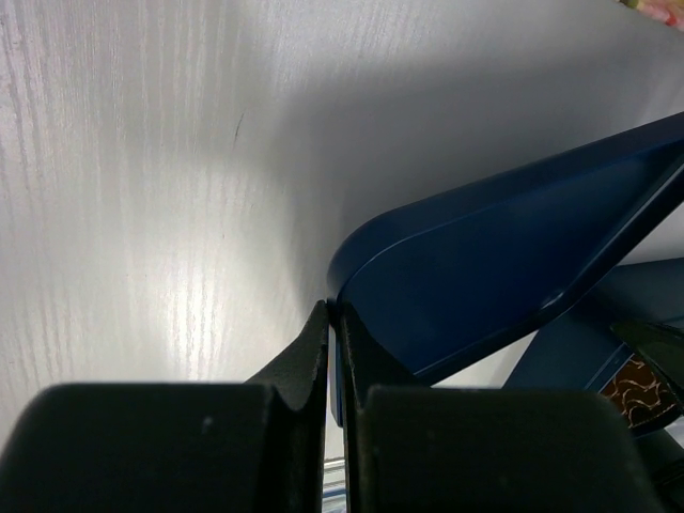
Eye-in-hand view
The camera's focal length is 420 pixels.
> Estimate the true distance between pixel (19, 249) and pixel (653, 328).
~323 millimetres
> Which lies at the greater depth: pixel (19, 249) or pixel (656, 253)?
My answer is pixel (656, 253).
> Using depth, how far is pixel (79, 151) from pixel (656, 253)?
That's roughly 369 millimetres.
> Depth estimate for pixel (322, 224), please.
Around 194 millimetres.
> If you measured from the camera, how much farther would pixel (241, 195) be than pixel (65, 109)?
Approximately 39 millimetres.
